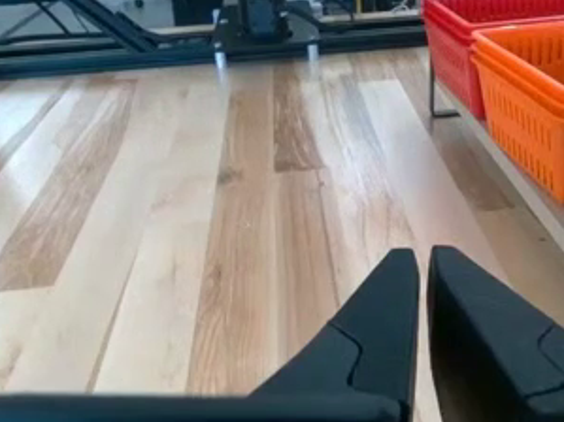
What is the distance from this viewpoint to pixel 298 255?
0.404 meters

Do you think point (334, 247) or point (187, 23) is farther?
point (187, 23)

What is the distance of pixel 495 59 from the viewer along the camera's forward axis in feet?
1.159

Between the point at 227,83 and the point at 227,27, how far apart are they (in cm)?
13.0

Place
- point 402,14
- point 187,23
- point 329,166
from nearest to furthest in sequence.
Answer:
point 329,166
point 402,14
point 187,23

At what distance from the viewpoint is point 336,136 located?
1.826 ft

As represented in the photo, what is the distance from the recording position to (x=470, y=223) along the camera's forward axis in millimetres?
409

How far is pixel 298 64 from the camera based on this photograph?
2.449ft

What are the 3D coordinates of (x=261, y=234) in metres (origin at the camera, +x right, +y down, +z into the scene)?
(-0.013, 0.016, 0.429)

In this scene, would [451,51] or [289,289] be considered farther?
[451,51]

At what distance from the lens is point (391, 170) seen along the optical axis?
1.615ft

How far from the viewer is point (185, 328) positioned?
0.352 metres

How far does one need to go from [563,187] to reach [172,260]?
248 millimetres

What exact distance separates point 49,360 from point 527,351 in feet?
1.037

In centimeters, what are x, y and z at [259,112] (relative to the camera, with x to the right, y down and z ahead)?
(-2.1, -10.2, 62.7)

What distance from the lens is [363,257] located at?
1.290 feet

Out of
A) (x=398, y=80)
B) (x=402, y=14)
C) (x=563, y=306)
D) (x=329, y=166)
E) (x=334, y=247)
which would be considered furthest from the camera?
(x=402, y=14)

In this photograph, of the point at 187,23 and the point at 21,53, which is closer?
the point at 21,53

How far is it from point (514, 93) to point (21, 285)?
0.325 metres

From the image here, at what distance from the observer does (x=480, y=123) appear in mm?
436

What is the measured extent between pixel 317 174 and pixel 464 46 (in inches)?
6.29

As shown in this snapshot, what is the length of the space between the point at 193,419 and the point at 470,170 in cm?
47.2

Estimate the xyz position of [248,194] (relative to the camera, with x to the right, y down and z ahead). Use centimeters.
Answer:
(-2.4, -1.3, 47.8)
